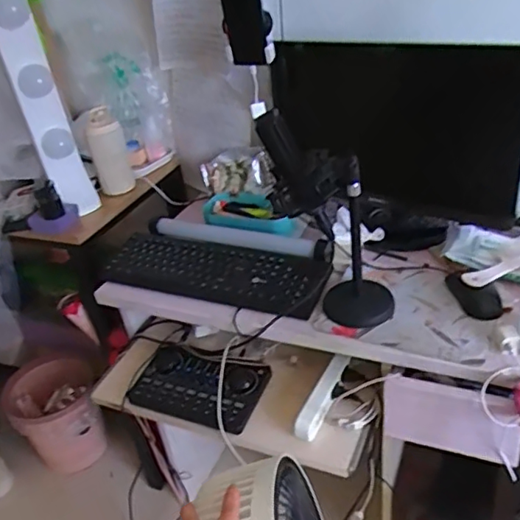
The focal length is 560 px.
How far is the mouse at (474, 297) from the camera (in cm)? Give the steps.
Edge pixels: (460, 271), (493, 319)
Real size ≈ 9.3 cm
Size in pixels = sqrt((493 - 460)^2 + (319 - 271)^2) = 58 px
Depth = focal length * real size / size in pixels = 560 * 9.3 / 58 = 89.8 cm
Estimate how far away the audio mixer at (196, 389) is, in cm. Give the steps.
Edge pixels: (142, 371), (259, 400)
Real size ≈ 20.9 cm
Size in pixels = sqrt((259 - 142)^2 + (400 - 371)^2) = 121 px
Depth = focal length * real size / size in pixels = 560 * 20.9 / 121 = 96.7 cm
